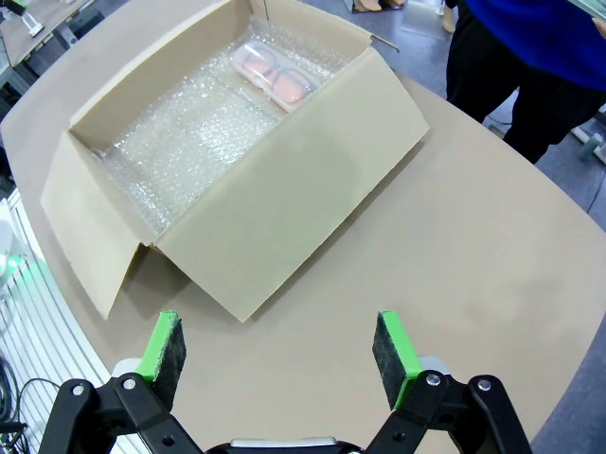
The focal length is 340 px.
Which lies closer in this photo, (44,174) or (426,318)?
(426,318)

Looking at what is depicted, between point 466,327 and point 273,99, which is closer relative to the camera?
point 466,327

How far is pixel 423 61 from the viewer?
1.575 m

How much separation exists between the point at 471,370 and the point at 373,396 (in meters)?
0.114

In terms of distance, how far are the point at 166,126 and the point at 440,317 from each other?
46.2 centimetres

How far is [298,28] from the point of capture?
0.457 m

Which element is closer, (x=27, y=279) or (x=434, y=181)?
(x=434, y=181)

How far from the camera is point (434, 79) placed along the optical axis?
60.21 inches

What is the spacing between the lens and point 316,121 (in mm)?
353

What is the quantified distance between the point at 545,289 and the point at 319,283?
28.4cm

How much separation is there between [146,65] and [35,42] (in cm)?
179.1

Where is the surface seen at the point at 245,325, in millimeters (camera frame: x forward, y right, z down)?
(377, -66, 105)

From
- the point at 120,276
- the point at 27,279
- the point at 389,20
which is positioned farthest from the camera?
the point at 389,20

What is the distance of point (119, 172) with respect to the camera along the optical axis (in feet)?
1.486

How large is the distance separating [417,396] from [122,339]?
41.7 centimetres

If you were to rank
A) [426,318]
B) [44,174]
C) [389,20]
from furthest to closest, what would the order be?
[389,20]
[44,174]
[426,318]

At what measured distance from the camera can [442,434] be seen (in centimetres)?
31.1

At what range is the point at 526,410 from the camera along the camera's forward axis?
301 mm

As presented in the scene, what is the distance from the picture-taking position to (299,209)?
361 mm

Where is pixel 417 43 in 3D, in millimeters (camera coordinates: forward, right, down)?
(1627, 632, -1063)

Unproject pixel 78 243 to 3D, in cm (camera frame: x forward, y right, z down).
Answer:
(35.9, -27.8, 1.2)

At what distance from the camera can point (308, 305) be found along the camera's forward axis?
0.377m

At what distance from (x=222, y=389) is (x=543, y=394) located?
0.381 m
